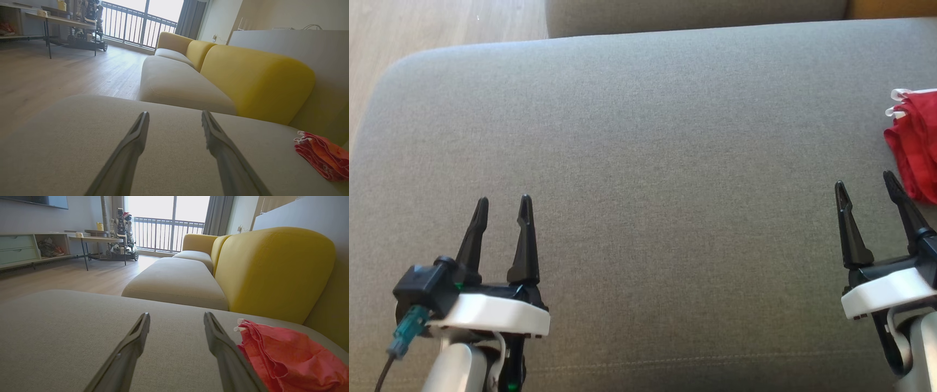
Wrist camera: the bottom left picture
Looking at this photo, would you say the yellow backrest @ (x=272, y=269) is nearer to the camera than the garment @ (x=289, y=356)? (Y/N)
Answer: N
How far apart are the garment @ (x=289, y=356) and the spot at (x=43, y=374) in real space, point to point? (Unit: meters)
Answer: Approx. 0.415 m
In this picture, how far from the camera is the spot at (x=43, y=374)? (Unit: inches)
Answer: Approx. 8.2 in
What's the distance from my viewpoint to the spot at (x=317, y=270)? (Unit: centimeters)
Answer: Approx. 44.4 cm
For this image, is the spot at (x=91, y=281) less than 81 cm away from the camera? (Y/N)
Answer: N
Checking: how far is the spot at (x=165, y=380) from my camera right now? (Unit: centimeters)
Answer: Approx. 21.5 cm
